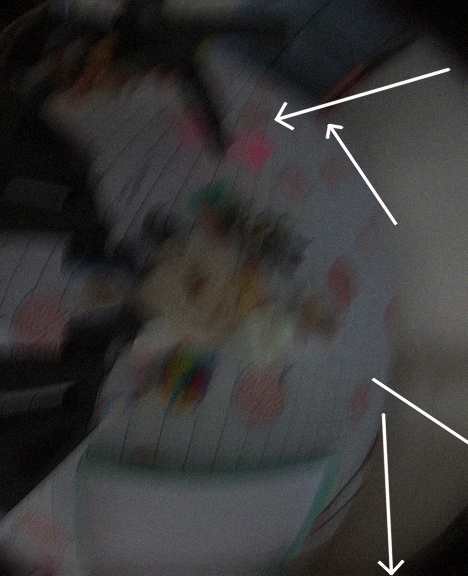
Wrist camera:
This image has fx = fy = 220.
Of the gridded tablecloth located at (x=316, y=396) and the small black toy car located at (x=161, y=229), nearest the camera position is the small black toy car.
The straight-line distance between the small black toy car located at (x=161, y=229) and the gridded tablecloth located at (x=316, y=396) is 10 inches.
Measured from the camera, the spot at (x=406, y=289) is 15 inches away.
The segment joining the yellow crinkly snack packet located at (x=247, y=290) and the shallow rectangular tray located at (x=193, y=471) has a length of 7 inches.
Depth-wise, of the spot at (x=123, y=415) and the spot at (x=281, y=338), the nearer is the spot at (x=123, y=415).
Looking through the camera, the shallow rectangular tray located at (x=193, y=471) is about 6 inches away.
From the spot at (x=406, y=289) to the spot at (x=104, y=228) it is 24 inches.
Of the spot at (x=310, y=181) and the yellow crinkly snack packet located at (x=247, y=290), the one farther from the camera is the spot at (x=310, y=181).
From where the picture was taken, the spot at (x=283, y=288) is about 10 inches away.
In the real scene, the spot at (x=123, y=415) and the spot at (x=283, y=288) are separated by 8 inches, point to point.
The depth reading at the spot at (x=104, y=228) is 3 inches.
